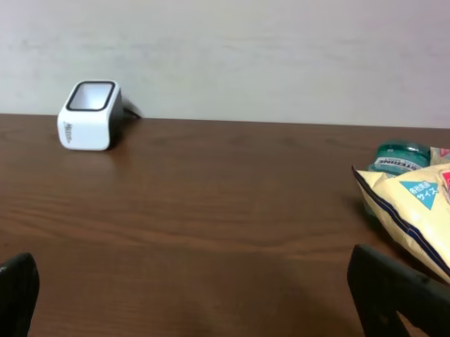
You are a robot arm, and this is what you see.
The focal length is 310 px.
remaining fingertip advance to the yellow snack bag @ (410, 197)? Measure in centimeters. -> Approx. 16.0 cm
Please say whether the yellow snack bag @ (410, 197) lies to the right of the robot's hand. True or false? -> True
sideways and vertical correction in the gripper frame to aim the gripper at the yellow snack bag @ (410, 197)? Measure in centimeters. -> Right: 19.5 cm, down: 6.4 cm
